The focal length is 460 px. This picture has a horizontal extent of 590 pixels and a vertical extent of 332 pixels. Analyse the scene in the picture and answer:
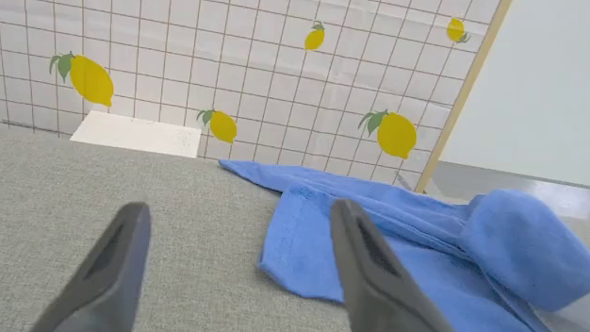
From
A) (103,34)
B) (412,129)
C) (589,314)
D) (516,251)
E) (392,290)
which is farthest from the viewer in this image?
(412,129)

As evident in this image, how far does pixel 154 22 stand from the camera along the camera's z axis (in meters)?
0.776

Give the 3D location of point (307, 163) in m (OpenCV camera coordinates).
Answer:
(0.022, -0.006, 0.933)

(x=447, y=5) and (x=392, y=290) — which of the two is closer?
(x=392, y=290)

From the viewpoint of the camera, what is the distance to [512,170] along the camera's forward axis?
4.057 ft

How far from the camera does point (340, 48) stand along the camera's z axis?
2.739 ft

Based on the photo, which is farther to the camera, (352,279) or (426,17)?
(426,17)

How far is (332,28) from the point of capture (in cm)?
81.6

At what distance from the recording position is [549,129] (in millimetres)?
1186

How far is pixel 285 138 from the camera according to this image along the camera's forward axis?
3.002 ft

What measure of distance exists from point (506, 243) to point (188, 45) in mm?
655

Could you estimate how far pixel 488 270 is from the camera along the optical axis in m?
0.294

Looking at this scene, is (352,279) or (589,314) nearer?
(352,279)

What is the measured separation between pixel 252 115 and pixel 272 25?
0.560ft

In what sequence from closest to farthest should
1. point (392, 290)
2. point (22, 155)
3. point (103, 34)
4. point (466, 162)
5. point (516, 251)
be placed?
1. point (392, 290)
2. point (516, 251)
3. point (22, 155)
4. point (103, 34)
5. point (466, 162)

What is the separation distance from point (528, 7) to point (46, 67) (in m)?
0.966

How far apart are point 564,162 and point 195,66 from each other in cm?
95.0

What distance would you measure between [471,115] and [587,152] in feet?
1.067

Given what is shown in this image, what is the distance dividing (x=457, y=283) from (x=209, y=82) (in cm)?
64.5

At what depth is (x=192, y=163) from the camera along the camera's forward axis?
37.2 centimetres

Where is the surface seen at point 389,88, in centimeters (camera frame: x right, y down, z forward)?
(16.9, -14.3, 88.4)

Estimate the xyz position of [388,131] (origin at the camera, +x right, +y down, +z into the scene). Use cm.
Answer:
(17.6, -6.7, 93.0)

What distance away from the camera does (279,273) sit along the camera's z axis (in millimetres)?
261
